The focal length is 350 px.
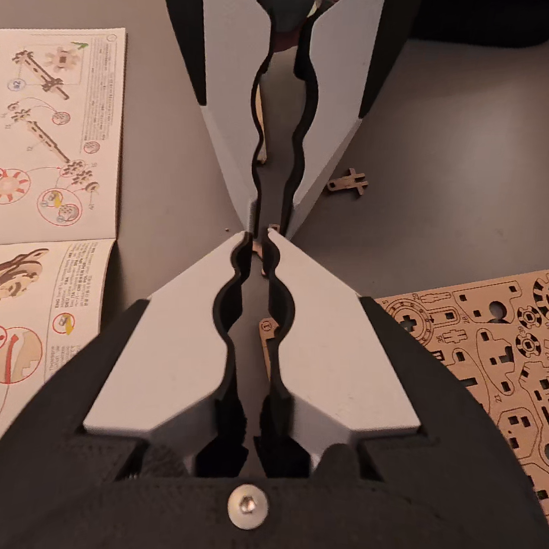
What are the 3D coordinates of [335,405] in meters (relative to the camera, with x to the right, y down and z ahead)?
(0.012, 0.025, 0.069)

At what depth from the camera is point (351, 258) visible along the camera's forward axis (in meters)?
0.187

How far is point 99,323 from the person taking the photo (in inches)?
5.73

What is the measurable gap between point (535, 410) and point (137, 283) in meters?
0.197

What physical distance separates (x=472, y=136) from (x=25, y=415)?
0.262m

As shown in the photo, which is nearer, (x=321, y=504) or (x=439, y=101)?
(x=321, y=504)

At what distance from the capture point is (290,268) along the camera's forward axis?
0.108 metres

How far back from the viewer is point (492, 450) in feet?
0.208

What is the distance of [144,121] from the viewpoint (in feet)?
0.657

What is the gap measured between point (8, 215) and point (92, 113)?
0.247ft

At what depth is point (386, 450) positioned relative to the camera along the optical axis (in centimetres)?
6.3

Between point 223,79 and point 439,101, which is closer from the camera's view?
point 223,79

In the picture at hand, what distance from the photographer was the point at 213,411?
71 millimetres

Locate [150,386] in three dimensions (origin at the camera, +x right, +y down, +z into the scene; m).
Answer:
(-0.026, 0.023, 0.072)

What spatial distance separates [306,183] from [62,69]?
17.6 centimetres

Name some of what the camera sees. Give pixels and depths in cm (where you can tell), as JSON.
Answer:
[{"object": "laser-cut plywood parts sheet", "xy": [545, 433], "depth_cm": 16.6}, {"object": "thin wooden strip", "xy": [267, 348]}]

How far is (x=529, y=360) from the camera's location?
178 millimetres

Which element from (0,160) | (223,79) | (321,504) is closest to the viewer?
(321,504)
